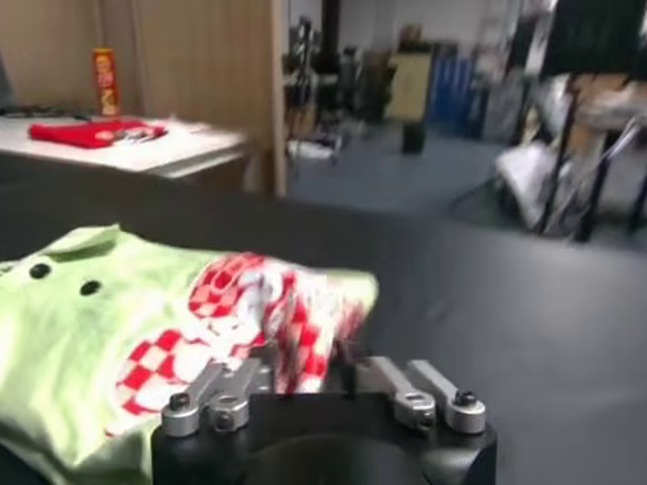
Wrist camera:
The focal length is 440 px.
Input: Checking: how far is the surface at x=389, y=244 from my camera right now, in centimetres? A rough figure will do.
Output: Somewhere near 46 centimetres.
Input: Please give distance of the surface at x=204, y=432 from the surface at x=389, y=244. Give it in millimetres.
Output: I'd say 346 millimetres.
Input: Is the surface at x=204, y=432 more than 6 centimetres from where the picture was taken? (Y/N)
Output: Y.
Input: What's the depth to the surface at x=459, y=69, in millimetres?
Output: That's 7093 millimetres.
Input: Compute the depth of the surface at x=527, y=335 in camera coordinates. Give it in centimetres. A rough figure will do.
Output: Looks like 32 centimetres.
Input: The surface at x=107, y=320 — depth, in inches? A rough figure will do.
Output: Roughly 10 inches.
